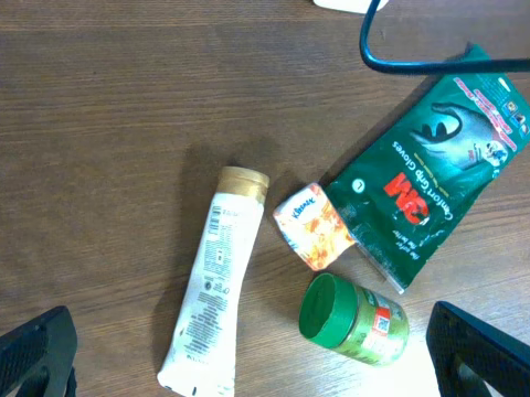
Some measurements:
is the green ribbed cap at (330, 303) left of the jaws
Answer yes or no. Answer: No
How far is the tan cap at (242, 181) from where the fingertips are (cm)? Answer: 23.3 centimetres
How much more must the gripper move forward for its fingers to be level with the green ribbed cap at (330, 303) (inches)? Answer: 6.8 inches
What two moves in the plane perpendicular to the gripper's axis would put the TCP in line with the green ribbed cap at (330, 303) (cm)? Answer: 6.9 centimetres right, 15.1 centimetres down
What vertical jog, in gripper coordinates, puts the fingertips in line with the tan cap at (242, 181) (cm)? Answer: 5.5 centimetres down
